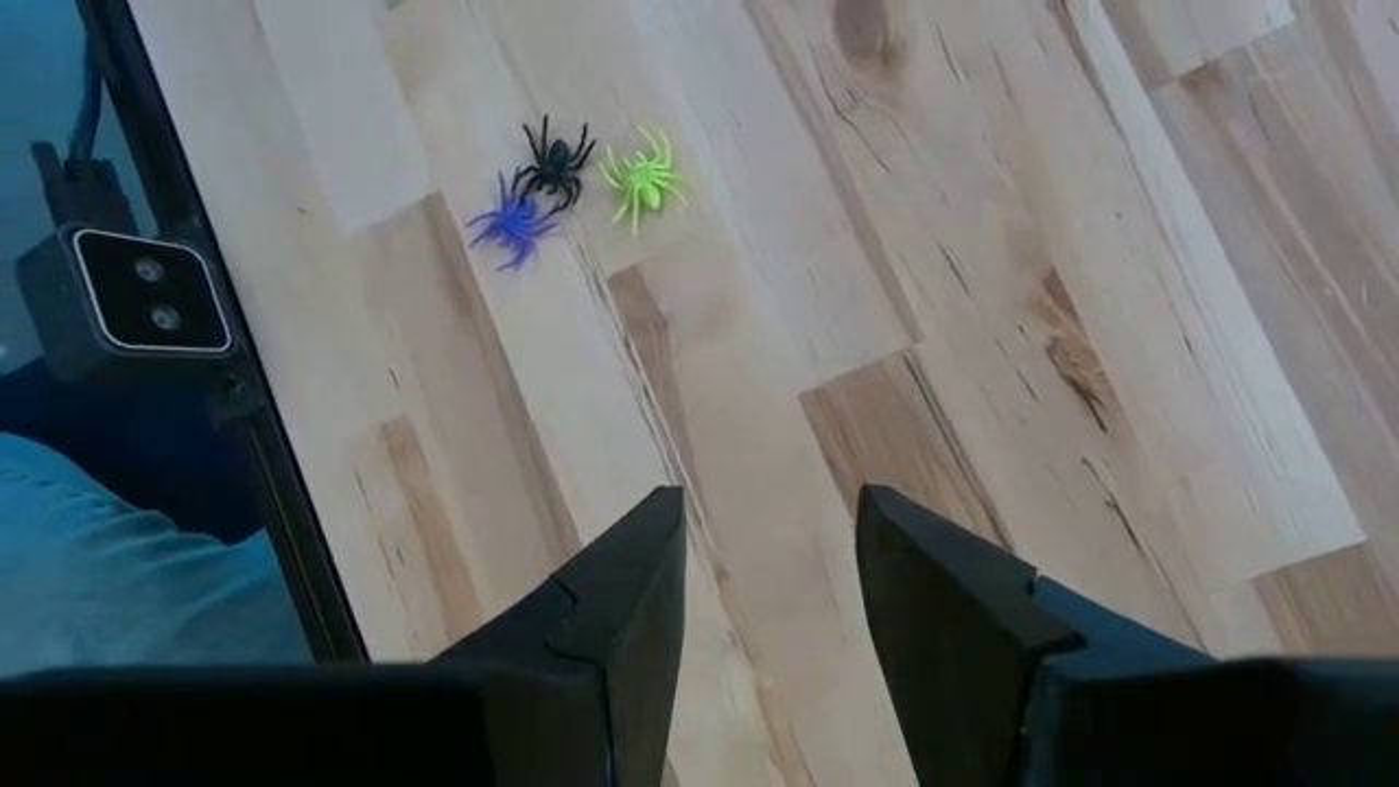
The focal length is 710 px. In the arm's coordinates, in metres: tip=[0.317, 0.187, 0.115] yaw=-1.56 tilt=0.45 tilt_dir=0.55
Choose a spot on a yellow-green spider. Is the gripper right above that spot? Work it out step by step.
Yellow-green spider: at (648, 189)
Going straight down, the gripper lands at: (839, 460)
Offset right in the picture ≈ -0.063 m
Offset up in the picture ≈ 0.091 m
Picture right, in the arm's axes = (cos(yaw), sin(yaw)) = (cos(-1.56), sin(-1.56)) = (0.011, -1.000)
Picture up, in the arm's axes = (-sin(yaw), cos(yaw)) = (1.000, 0.011)
Move = offset right × picture right + offset up × picture up = -0.063 × (0.011, -1.000) + 0.091 × (1.000, 0.011) = (0.090, 0.064) m
New position = tip + move = (0.317, 0.187) + (0.090, 0.064) = (0.407, 0.251) m
Length of the move = √(0.090² + 0.064²) = 0.110 m
Lined up (within 0.02 m)? 0.110 ≥ 0.02, so no
